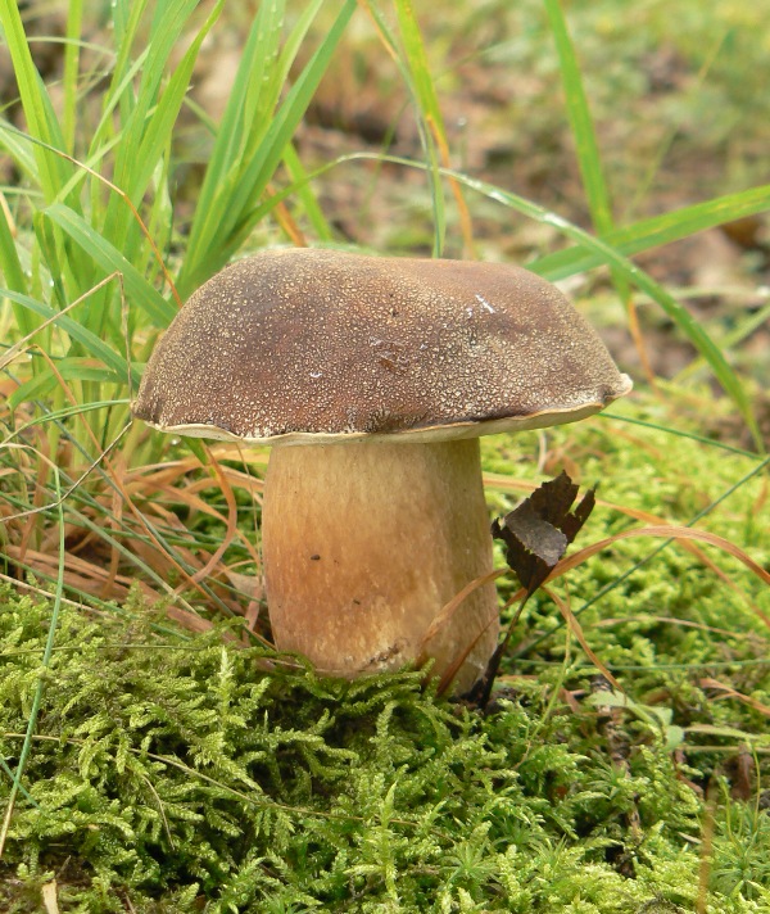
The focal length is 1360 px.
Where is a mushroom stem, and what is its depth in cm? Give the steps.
Location: (377, 556)
Edges: (288, 448), (480, 674)
Size in the image = sqrt((480 - 288)^2 + (674 - 448)^2) = 297 px
True size ≈ 7.6 cm
Distance from the camera = focal length * true size / size in the image = 1360 * 7.6 / 297 = 34.8 cm
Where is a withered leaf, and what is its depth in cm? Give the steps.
Location: (542, 529)
Edges: (515, 571), (573, 483)
Size in the image = sqrt((573 - 515)^2 + (571 - 483)^2) = 105 px
True size ≈ 2.6 cm
Distance from the camera = focal length * true size / size in the image = 1360 * 2.6 / 105 = 33.7 cm
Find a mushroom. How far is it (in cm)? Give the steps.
Location: (376, 434)
Edges: (349, 253), (403, 661)
Size in the image = sqrt((403 - 349)^2 + (661 - 253)^2) = 412 px
True size ≈ 9.9 cm
Distance from the camera = focal length * true size / size in the image = 1360 * 9.9 / 412 = 32.7 cm
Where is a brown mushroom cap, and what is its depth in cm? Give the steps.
Location: (372, 353)
Edges: (153, 357), (603, 349)
Size in the image = sqrt((603 - 153)^2 + (357 - 349)^2) = 450 px
True size ≈ 10.5 cm
Distance from the camera = focal length * true size / size in the image = 1360 * 10.5 / 450 = 31.7 cm
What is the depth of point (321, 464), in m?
0.34
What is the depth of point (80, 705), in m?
0.33
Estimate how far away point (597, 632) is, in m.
0.42
